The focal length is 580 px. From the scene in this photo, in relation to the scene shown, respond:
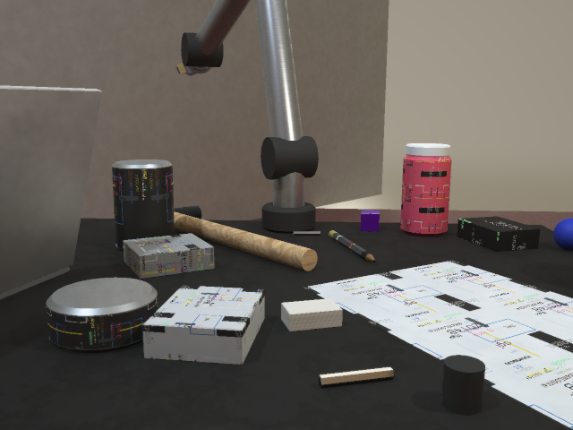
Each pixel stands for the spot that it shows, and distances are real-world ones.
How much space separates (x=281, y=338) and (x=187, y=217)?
0.388 meters

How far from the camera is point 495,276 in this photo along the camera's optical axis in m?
0.628

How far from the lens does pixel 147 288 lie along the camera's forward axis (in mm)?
471

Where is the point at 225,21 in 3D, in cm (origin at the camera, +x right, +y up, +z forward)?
(-10.4, 33.0, 98.1)

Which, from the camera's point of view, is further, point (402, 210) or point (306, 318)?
point (402, 210)

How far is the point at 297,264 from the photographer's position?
2.093ft

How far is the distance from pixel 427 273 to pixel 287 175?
0.889ft

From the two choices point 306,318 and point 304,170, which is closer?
point 306,318

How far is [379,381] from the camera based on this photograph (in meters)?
0.390

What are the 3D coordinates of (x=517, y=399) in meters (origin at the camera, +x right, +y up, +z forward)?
(0.147, -0.118, 0.367)

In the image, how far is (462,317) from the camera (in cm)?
50.7

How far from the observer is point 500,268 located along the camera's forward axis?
659 mm

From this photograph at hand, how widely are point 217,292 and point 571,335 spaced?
29.3cm

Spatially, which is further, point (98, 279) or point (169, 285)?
point (169, 285)

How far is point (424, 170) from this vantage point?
0.787 m

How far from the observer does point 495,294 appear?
56.9 cm

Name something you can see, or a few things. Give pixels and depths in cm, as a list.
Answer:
- box (167, 255): 62.0 cm
- can (142, 199): 69.8 cm
- block (311, 314): 47.5 cm

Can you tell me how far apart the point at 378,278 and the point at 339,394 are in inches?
10.19
